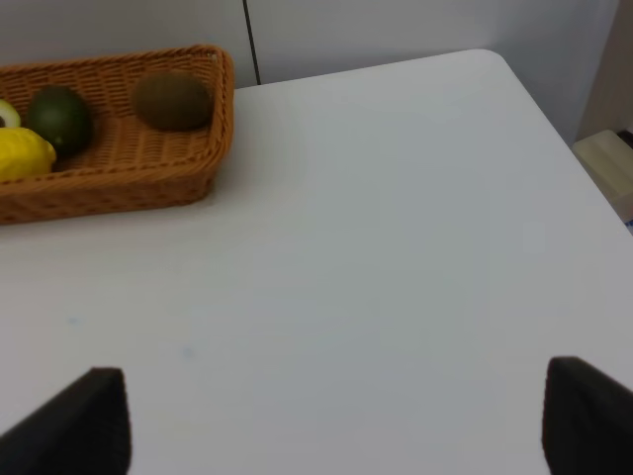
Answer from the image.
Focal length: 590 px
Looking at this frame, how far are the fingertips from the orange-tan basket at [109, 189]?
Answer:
43.7 cm
